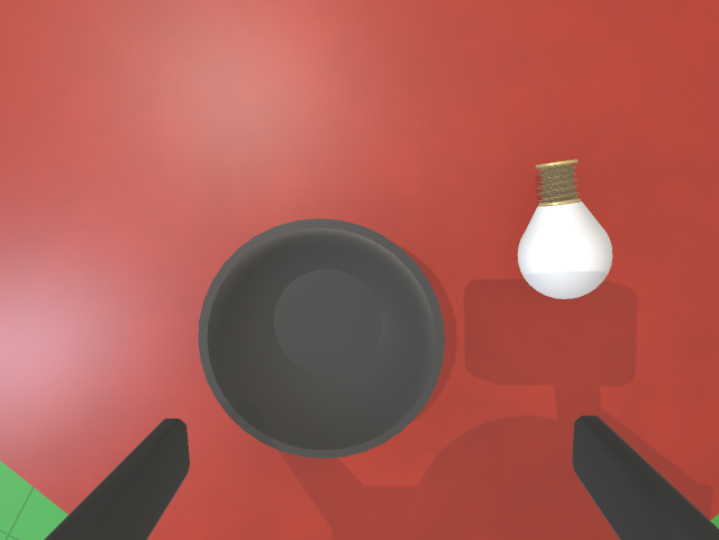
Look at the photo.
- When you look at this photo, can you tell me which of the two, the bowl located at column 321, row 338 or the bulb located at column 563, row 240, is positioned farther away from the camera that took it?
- the bowl
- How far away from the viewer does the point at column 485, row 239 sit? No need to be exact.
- 19 cm
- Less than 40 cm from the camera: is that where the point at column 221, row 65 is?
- yes
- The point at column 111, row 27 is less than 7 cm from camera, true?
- no
